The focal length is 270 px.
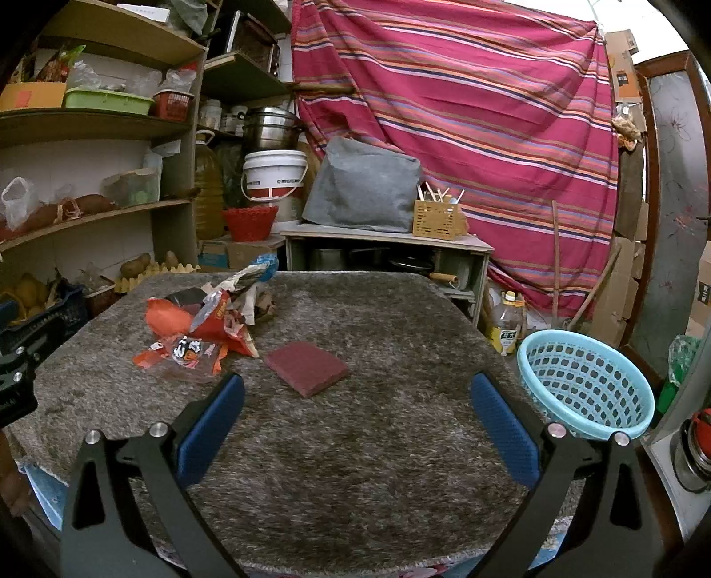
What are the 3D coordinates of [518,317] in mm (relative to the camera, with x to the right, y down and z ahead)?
(754, 117, 1114)

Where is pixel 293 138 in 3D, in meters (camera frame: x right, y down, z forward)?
(-0.294, -0.710, 1.105)

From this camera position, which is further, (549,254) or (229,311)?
(549,254)

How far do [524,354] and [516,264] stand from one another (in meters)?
1.134

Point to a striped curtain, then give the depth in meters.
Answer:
[466, 111], 1.022 meters

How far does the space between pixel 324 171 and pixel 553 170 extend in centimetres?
115.8

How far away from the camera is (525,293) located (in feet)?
4.201

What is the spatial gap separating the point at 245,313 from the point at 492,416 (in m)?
0.354

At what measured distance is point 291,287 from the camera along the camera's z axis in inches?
21.93

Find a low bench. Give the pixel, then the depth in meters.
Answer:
(386, 239), 0.910 meters

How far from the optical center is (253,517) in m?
0.133

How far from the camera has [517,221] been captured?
1175 millimetres

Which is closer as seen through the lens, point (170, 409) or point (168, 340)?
point (170, 409)

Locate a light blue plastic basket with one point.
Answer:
(585, 382)

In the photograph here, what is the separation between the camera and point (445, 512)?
0.463ft

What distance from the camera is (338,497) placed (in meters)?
0.157

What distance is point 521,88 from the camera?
34.46 inches

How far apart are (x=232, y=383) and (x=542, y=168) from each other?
5.032 feet

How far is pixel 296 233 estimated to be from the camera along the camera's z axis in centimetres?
95.4
